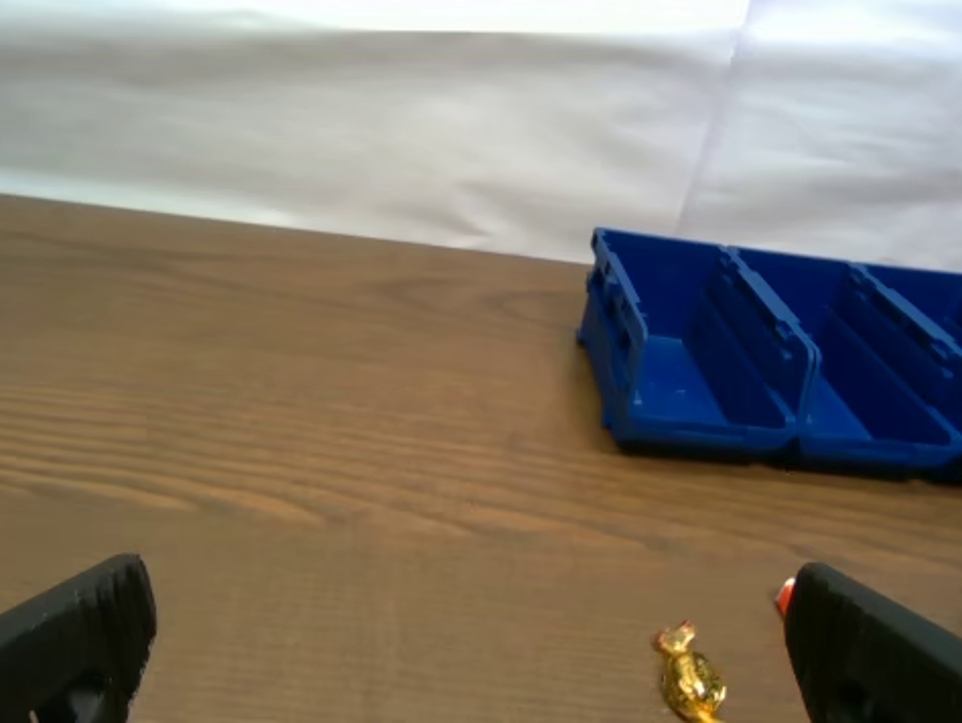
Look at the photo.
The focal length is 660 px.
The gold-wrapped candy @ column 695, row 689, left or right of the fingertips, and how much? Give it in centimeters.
right by 9cm
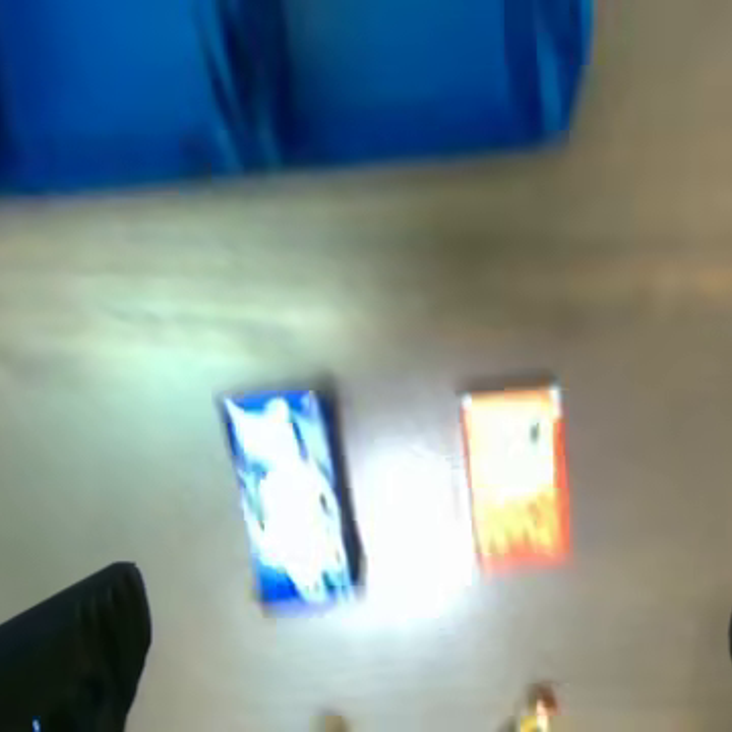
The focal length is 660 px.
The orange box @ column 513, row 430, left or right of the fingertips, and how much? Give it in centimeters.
right by 2cm
